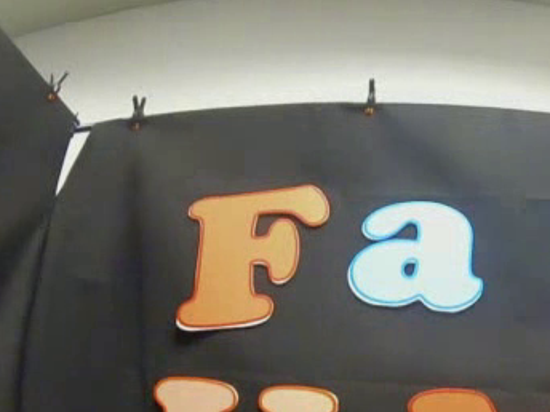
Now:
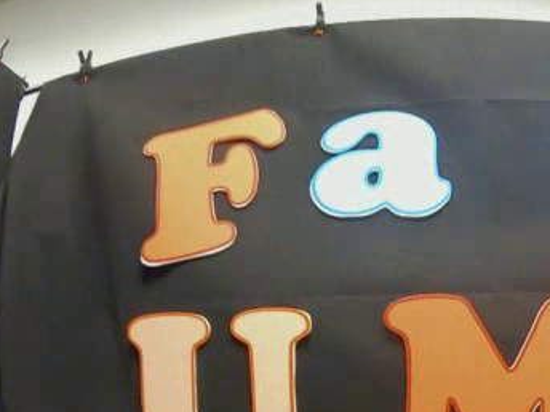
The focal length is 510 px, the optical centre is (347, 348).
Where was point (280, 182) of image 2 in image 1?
[319, 263]
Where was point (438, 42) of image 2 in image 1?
[485, 135]
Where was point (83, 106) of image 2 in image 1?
[133, 154]
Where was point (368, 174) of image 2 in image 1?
[405, 265]
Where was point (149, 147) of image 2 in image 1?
[194, 210]
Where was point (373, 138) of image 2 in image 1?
[412, 228]
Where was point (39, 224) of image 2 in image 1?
[77, 270]
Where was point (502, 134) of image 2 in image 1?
[536, 235]
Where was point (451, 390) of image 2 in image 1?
out of view
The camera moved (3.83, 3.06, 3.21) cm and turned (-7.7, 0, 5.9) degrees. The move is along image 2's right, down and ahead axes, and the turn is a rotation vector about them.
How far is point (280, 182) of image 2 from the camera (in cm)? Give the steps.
In image 1: (319, 263)
Lens distortion: too large to triangulate
Depth ~ 68.6 cm
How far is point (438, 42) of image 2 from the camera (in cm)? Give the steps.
In image 1: (485, 135)
Lens distortion: too large to triangulate
Depth ~ 67.6 cm
